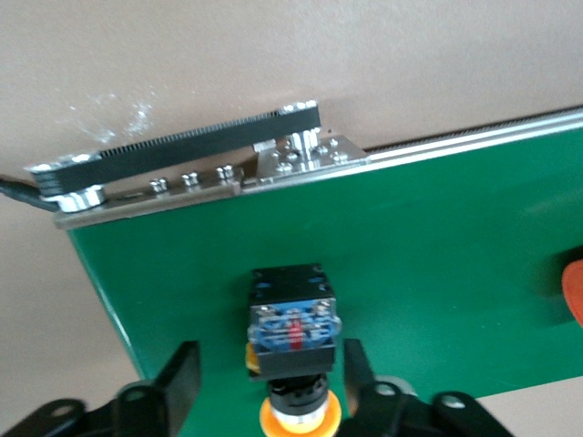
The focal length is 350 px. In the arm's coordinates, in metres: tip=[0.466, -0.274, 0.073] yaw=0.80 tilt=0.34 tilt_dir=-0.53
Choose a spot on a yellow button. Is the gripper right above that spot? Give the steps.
Yellow button: pixel (291, 341)
Spot straight below the gripper: (272, 355)
Offset right in the picture ≈ 0.008 m
Offset up in the picture ≈ 0.025 m
Picture right, in the arm's axes = (cos(yaw), sin(yaw)) = (cos(0.80), sin(0.80)) = (0.697, 0.717)
Picture up, in the arm's axes = (-sin(yaw), cos(yaw)) = (-0.717, 0.697)
Move = offset right · picture right + offset up · picture up = 0.008 · (0.697, 0.717) + 0.025 · (-0.717, 0.697) = (-0.012, 0.023) m
Target = tip + move = (0.466, -0.274) + (-0.012, 0.023) = (0.454, -0.251) m
Length of the move = √((-0.012)² + 0.023²) = 0.026 m
Lined up (within 0.02 m)? 0.026 ≥ 0.02, so no
